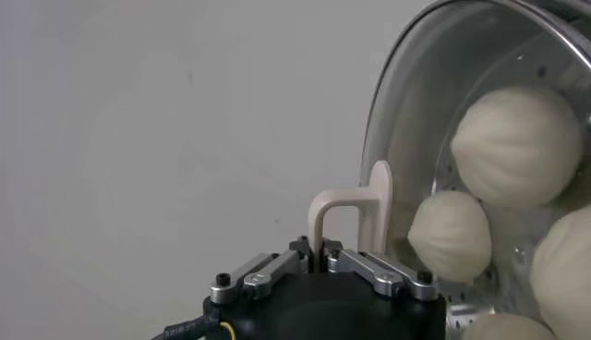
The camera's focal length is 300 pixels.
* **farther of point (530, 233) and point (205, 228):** point (205, 228)
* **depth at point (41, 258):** 51 centimetres
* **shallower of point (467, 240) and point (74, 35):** point (467, 240)
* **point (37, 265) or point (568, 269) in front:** point (568, 269)
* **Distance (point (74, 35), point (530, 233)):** 61 centimetres
